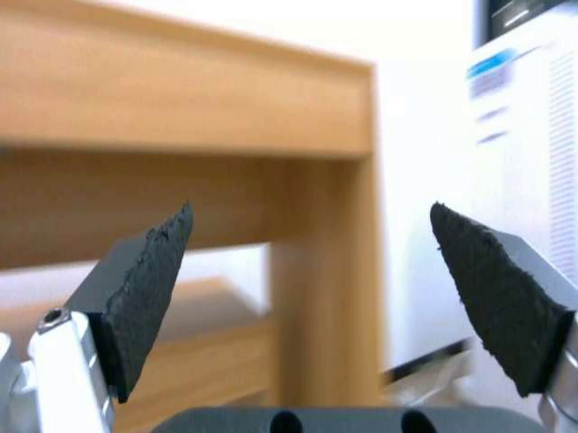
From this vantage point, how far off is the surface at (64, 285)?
about 761mm
